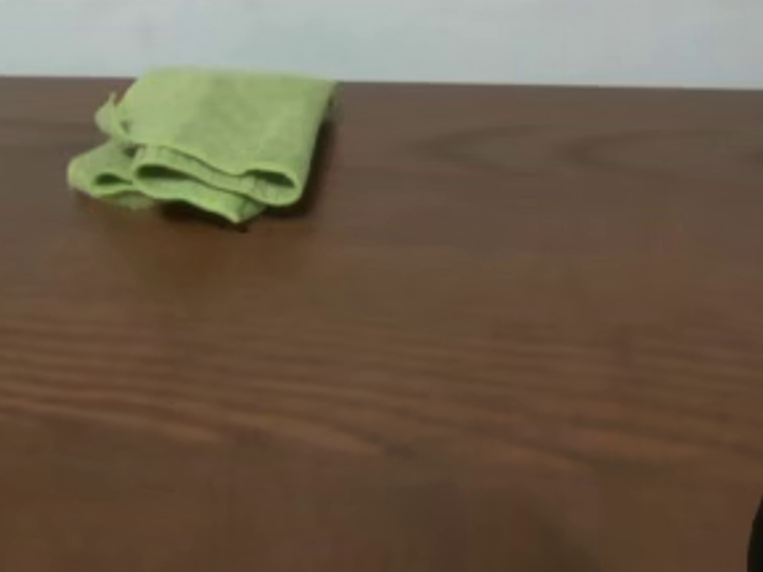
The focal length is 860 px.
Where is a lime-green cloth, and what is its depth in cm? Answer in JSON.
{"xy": [213, 131], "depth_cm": 48.3}
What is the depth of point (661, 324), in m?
0.382
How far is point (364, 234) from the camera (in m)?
0.456
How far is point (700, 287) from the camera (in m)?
0.404
